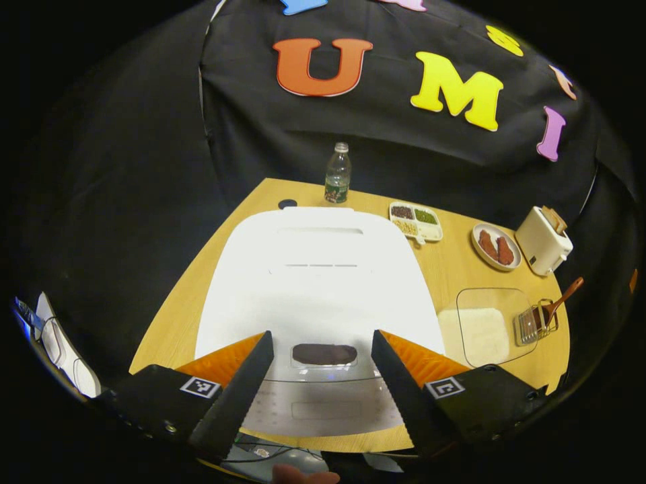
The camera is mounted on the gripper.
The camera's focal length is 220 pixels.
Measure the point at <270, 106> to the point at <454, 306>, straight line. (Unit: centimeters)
about 83.4 cm
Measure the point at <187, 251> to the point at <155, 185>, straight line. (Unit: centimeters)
about 33.7 cm
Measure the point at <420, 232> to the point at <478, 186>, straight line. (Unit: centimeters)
about 40.7 cm
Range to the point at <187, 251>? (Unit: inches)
about 29.4 in
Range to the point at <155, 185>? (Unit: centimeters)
about 51.9 cm
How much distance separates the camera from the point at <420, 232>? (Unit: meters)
about 0.528 m
